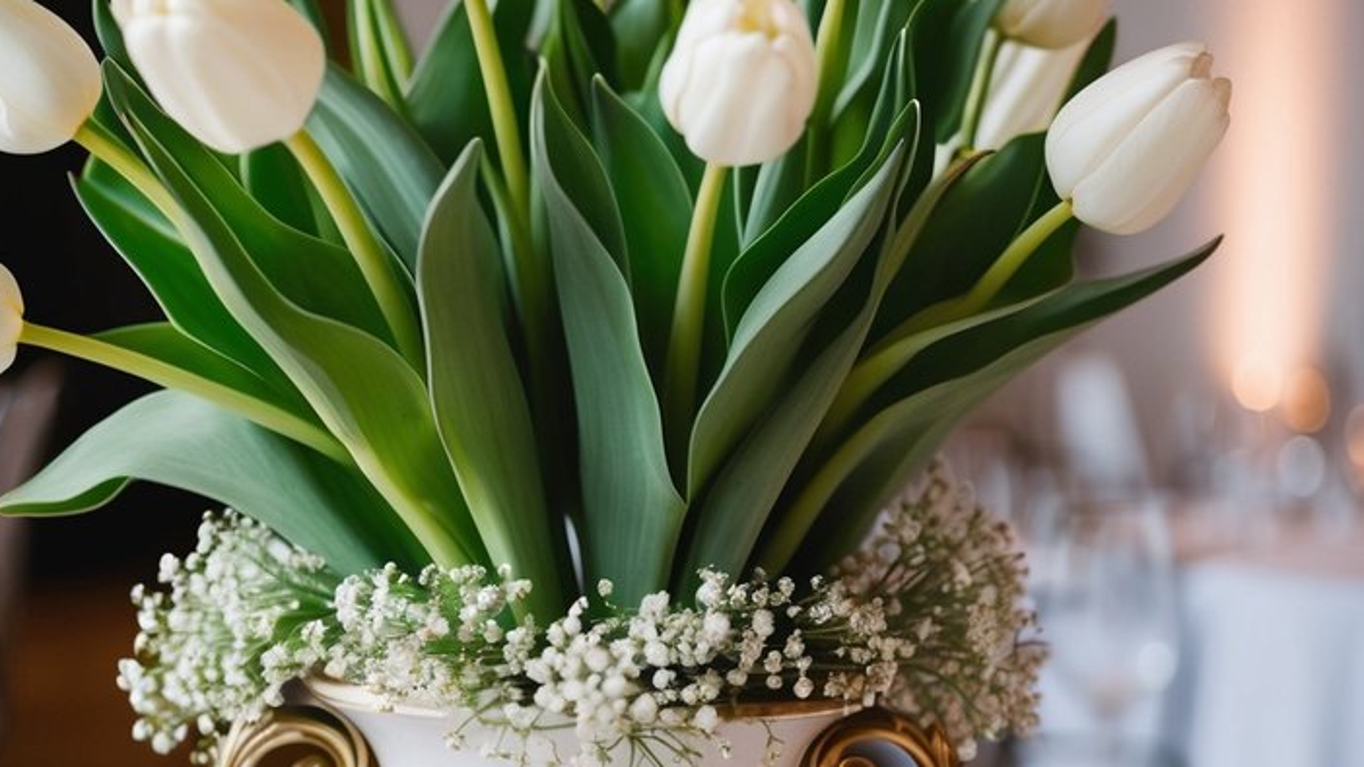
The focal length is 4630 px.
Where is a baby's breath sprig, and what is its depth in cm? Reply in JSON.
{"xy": [599, 649], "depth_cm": 133.3}
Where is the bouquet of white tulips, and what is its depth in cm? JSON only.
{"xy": [564, 237], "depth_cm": 132.4}
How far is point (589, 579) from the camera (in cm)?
139.3
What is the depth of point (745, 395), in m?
1.34
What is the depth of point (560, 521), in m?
1.40
